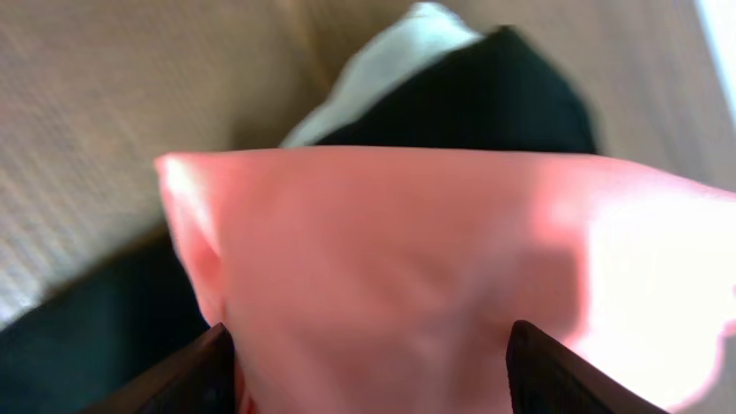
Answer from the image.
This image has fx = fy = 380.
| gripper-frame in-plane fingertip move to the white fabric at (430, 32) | 1.1 inches right and 2.7 inches up |
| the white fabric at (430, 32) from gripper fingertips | 5.7 inches |
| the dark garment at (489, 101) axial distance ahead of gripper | 3.0 inches |
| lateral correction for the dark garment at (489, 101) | right |
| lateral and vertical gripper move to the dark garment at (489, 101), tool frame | 1.8 inches right and 1.8 inches up |
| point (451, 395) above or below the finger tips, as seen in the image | below |
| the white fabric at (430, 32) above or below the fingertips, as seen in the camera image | above |
